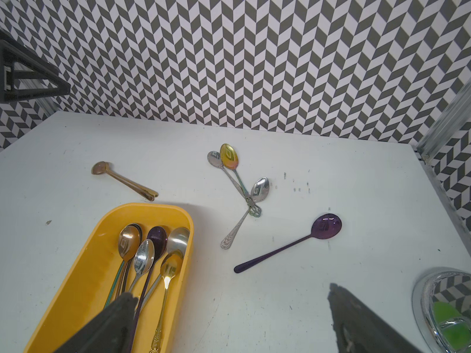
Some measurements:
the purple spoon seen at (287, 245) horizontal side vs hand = right
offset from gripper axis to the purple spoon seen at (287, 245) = 5 inches right, 6 inches down
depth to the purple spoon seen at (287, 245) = 14 inches
